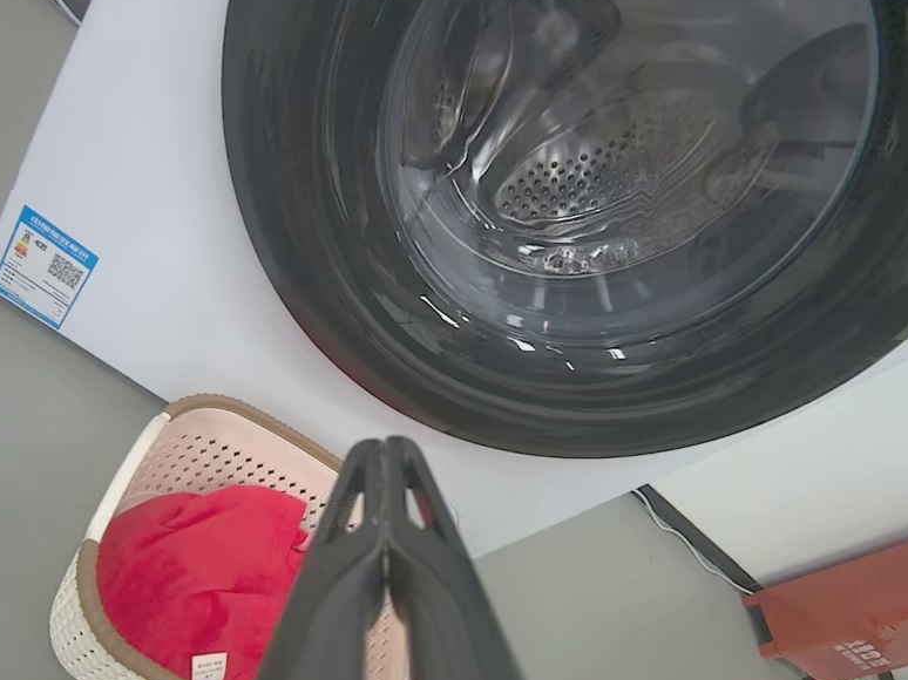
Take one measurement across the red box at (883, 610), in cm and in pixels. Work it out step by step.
Real span ≈ 29.2 cm
Edge pixels: (867, 556), (901, 666)
Span in pixels = sqrt((901 - 867)^2 + (666 - 556)^2) = 115 px
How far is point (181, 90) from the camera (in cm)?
38.7
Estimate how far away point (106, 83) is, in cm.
39.3
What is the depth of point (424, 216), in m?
0.435
